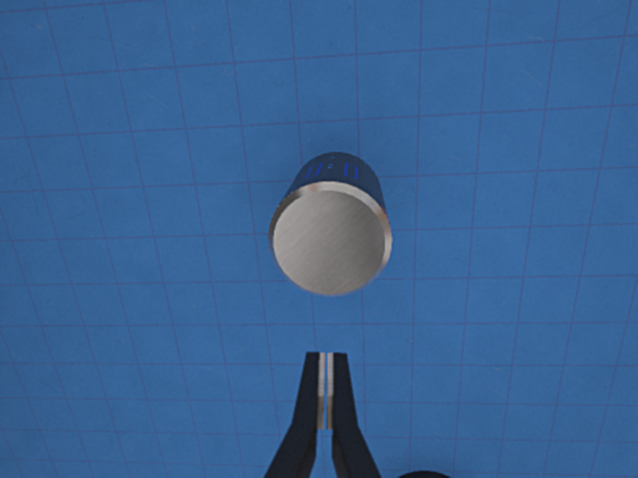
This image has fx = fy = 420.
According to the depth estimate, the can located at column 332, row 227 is 240 mm from the camera.
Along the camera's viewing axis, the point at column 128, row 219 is 370 mm out.
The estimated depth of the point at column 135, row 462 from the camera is 481 mm.
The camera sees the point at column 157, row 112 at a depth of 334 mm.
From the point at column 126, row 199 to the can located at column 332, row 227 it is 217 mm.
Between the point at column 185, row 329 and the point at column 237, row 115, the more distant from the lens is the point at column 185, row 329.
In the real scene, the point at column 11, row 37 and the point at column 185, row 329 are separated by 281 mm, point to point.
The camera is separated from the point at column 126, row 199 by 363 mm.
